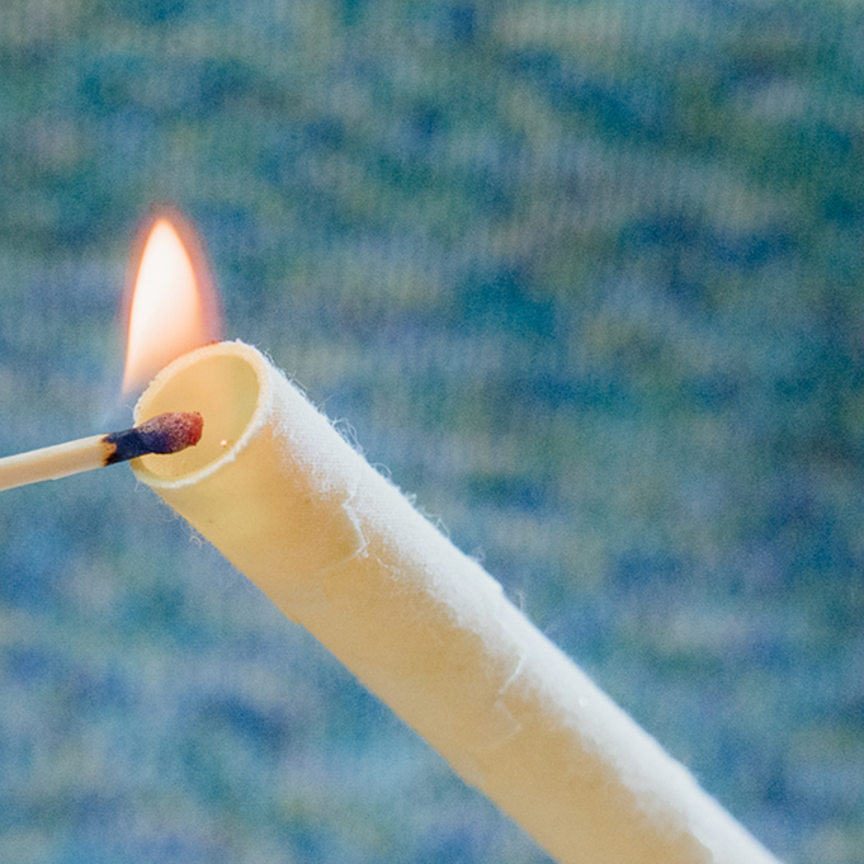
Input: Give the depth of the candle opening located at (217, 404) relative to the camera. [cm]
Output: Roughly 20.5 cm.
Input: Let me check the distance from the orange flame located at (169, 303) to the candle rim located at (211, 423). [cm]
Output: Around 2.0 cm.
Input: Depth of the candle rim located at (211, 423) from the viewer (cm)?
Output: Around 20.5 cm.
